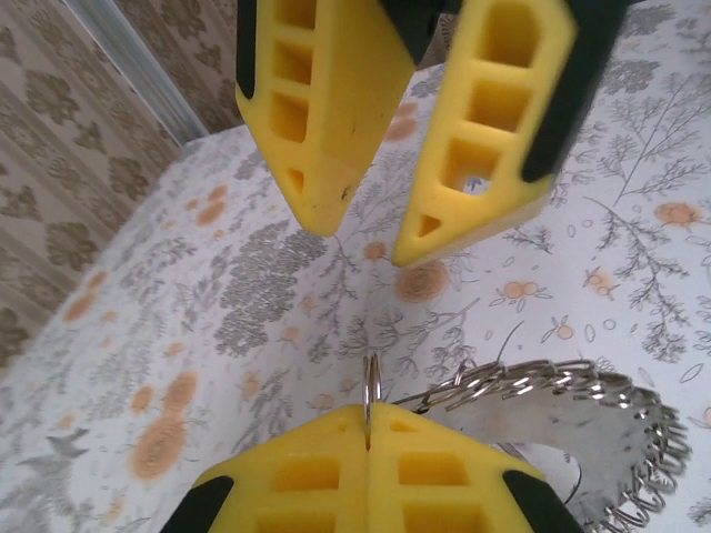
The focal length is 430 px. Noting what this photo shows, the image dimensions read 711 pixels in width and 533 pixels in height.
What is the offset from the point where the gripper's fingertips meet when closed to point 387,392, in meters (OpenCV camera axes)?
(0.015, 0.041, 0.167)

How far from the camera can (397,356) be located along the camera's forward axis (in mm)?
275

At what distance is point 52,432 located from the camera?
1.186 ft

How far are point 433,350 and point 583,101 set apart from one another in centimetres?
21.1

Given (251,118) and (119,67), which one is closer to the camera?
(251,118)

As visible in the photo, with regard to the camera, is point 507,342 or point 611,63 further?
point 611,63

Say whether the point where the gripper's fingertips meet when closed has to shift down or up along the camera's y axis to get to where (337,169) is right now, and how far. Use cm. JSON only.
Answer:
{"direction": "up", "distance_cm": 5.9}

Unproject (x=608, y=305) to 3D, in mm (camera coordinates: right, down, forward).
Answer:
(139, 22, 240)

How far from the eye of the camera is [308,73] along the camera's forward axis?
10.4 centimetres

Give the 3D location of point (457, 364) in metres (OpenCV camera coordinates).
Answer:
(0.058, 0.057, 0.254)

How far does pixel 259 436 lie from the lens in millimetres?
276

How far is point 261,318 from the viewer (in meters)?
0.351

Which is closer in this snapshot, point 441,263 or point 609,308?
point 609,308

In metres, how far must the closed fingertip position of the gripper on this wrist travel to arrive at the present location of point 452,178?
0.058

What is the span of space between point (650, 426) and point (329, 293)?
24.5 cm

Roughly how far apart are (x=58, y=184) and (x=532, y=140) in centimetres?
65.1

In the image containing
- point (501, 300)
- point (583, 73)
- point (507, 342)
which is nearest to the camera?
point (583, 73)

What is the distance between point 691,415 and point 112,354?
0.433 metres

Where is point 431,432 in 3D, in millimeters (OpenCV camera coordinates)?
(13, 29, 76)

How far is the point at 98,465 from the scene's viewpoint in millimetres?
315

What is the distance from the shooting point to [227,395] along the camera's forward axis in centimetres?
31.1

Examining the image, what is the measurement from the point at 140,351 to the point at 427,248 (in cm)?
37.1

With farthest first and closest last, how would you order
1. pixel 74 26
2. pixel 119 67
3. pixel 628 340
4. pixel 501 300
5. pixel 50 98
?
pixel 119 67, pixel 74 26, pixel 50 98, pixel 501 300, pixel 628 340

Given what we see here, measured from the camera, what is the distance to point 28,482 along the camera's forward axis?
0.334 m

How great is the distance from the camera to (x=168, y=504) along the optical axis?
0.884ft

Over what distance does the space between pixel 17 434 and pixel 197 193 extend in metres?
0.320

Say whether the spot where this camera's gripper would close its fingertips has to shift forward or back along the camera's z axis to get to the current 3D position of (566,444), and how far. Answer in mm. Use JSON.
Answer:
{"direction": "forward", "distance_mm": 27}
